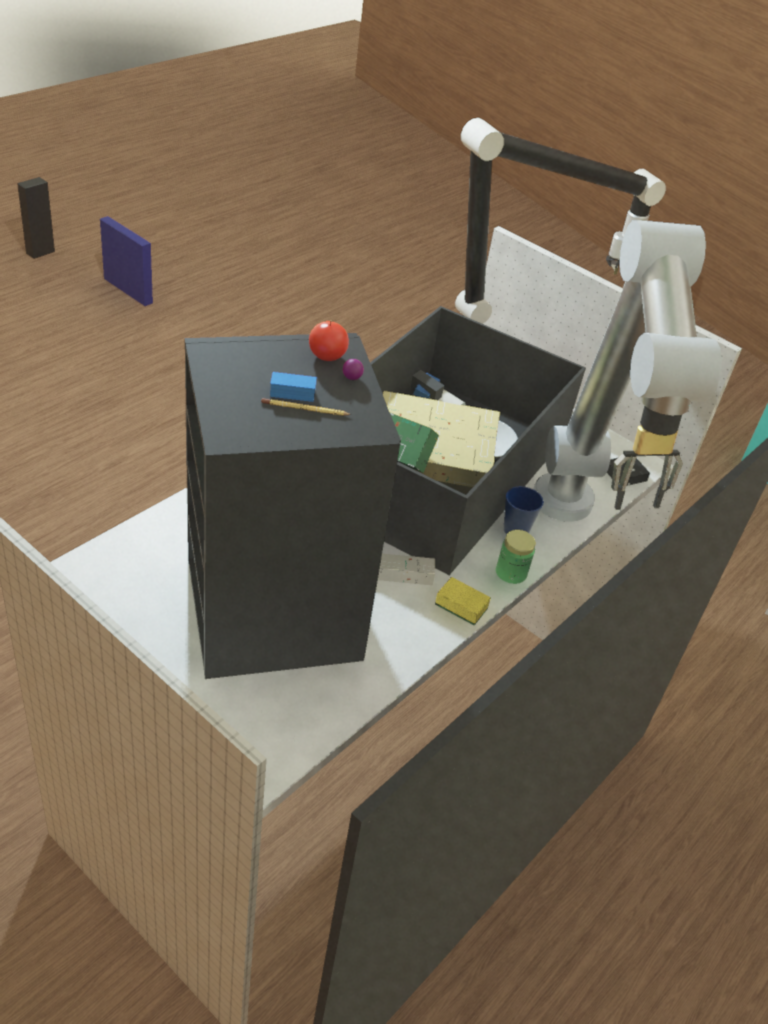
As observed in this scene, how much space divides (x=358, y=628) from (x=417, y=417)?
24.61 inches

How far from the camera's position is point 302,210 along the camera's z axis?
5325mm

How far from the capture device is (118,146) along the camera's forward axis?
5624 mm

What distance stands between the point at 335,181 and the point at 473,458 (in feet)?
12.44

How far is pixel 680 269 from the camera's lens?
70.61 inches

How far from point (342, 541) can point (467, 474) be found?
0.60 m

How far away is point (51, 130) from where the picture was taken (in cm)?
567.2

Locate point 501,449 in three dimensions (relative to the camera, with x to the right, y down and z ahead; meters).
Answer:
(0.286, -0.152, 2.497)

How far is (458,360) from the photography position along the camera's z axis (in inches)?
102.55

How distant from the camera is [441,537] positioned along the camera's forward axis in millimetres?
2119

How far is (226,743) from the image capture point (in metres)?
1.61

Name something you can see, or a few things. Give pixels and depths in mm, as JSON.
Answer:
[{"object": "ball", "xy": [353, 369], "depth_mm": 1698}, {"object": "block", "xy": [293, 386], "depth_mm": 1647}]

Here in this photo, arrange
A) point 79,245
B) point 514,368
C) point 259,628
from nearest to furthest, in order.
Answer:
1. point 259,628
2. point 514,368
3. point 79,245

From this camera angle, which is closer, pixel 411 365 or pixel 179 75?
pixel 411 365

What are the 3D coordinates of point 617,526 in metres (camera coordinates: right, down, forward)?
(0.657, 0.041, 2.882)

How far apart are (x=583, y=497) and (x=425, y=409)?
416 millimetres

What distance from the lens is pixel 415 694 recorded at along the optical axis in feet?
10.13

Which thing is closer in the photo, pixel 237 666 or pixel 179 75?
pixel 237 666
